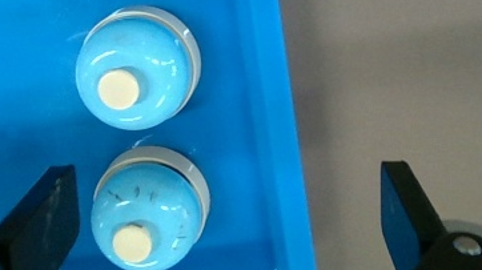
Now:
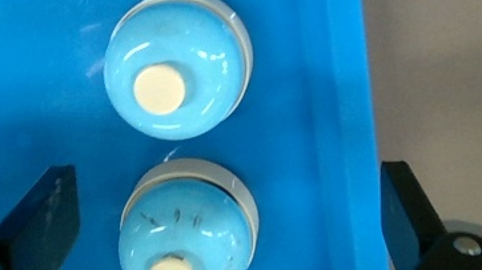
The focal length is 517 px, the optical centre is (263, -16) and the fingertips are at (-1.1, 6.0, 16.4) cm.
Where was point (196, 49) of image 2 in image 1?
[149, 57]
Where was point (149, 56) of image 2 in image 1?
[110, 62]
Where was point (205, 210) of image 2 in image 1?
[160, 187]
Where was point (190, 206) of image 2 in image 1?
[148, 184]
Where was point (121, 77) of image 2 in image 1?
[89, 80]
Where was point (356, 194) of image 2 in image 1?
[281, 170]
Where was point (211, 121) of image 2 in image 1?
[165, 113]
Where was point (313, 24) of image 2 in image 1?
[248, 33]
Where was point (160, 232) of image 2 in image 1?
[124, 205]
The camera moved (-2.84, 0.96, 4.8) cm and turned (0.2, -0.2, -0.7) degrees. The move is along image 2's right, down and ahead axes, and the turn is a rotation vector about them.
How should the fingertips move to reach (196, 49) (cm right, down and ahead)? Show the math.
Match in image 1: (149, 57)
Lens distortion: small
Corrected for the turn = (149, 57) rotated by (-0.2, 0.2, 0.7) degrees = (150, 57)
Disparity in x = 150 − 196 = -46 px
Pixels from centre = 150 − 263 = -113 px
Depth = (focal length × move right − pixels from centre × move ahead) ÷ disparity = (517 × (-2.84) − (-113) × 4.8) ÷ (-46) = (-1468.28 − (-542.4)) ÷ (-46) = -925.88 ÷ (-46) = 20.1 cm
Right of the camera = (x − centre x) × depth ÷ focal length = (196 − 263) × 20.1 ÷ 517 = -2.6 cm
Down from the camera = (y − centre y) × depth ÷ focal length = (49 − (-16)) × 20.1 ÷ 517 = 2.5 cm
Offset = (right, down, depth) − fingertips = (-2.6, 2.5, 20.1) − (-1.1, 6.0, 16.4) = (-1.5, -3.5, 3.7) cm
Between the fingers? no
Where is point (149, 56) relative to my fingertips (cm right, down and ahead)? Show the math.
Match in image 1: (110, 62)
Lens distortion: small
Corrected for the turn = (110, 62) rotated by (-0.2, 0.2, 0.7) degrees = (111, 62)
Disparity in x = 111 − 149 = -38 px
Pixels from centre = 111 − 263 = -152 px
Depth = (focal length × move right − pixels from centre × move ahead) ÷ disparity = (517 × (-2.84) − (-152) × 4.8) ÷ (-38) = (-1468.28 − (-729.6)) ÷ (-38) = -738.68 ÷ (-38) = 19.4 cm
Right of the camera = (x − centre x) × depth ÷ focal length = (149 − 263) × 19.4 ÷ 517 = -4.3 cm
Down from the camera = (y − centre y) × depth ÷ focal length = (56 − (-16)) × 19.4 ÷ 517 = 2.7 cm
Offset = (right, down, depth) − fingertips = (-4.3, 2.7, 19.4) − (-1.1, 6.0, 16.4) = (-3.2, -3.3, 3.0) cm
Between the fingers? no
